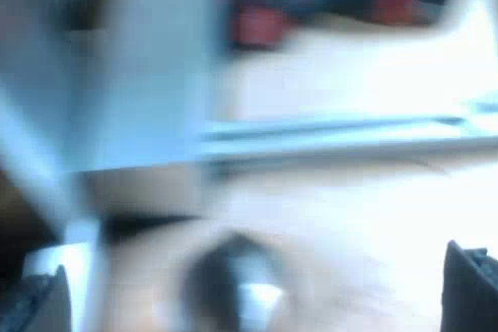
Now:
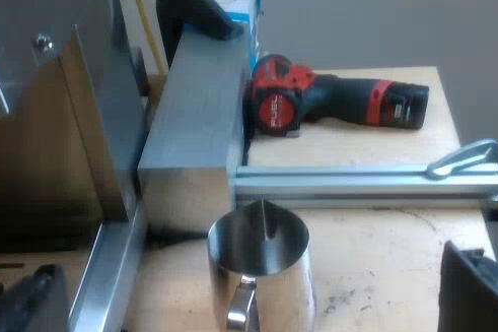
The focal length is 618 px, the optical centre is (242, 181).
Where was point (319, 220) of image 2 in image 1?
[314, 182]
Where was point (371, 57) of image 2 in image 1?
out of view
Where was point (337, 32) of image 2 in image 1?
out of view
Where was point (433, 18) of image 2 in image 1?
out of view
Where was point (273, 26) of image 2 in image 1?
out of view
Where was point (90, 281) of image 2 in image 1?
out of view
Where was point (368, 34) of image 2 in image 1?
out of view
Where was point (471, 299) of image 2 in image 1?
on the gripper
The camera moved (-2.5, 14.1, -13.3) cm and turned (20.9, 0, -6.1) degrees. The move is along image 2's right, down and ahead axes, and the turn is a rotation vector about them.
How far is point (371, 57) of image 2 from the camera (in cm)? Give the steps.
Match in image 1: out of view, so can't triangulate
Depth by eye: about 130.9 cm
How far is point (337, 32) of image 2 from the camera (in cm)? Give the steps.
Match in image 1: out of view, so can't triangulate
Depth by eye: about 128.8 cm
